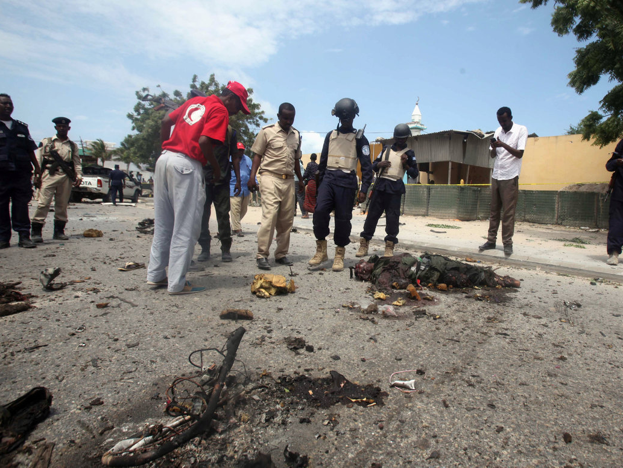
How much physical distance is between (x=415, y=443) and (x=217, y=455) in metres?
0.78

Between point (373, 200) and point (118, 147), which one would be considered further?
point (118, 147)

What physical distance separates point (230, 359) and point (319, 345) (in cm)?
71

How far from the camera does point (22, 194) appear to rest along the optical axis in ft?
18.9

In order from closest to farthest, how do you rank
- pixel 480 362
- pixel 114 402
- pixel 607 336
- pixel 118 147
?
1. pixel 114 402
2. pixel 480 362
3. pixel 607 336
4. pixel 118 147

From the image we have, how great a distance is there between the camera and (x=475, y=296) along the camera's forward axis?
144 inches

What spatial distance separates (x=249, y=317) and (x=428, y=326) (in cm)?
134

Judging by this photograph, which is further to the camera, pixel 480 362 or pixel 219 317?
pixel 219 317

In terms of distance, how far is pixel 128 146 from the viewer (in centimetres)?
3904

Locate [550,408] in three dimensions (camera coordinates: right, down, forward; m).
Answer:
(1.14, 0.83, 1.79)

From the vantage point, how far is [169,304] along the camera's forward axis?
328cm

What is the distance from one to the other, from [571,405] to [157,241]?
3258 mm

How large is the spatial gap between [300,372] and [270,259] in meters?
3.34

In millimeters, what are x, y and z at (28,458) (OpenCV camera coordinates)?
(-1042, 826, 1490)

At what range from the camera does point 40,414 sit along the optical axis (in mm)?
1690

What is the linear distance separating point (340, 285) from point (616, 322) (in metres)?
2.41

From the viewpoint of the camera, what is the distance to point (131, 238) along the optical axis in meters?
6.91

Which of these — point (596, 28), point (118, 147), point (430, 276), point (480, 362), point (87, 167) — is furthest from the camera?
point (118, 147)

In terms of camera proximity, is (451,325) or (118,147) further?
(118,147)

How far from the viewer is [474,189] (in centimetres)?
1377

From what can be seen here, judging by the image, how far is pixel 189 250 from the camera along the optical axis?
347 cm

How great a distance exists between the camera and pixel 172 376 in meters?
2.06

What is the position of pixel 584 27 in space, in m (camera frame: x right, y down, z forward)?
(6.54, -4.94, 8.94)
